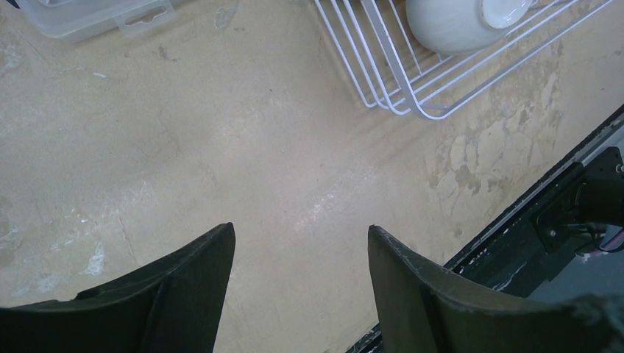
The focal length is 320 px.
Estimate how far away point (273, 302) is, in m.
0.33
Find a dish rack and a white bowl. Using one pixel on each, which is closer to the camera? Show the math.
Dish rack: pixel (436, 73), depth ≈ 37.4 cm
White bowl: pixel (455, 26), depth ≈ 27.6 cm
Depths: 27.6 < 37.4
Answer: white bowl
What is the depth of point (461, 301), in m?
0.06
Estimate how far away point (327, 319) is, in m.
0.36
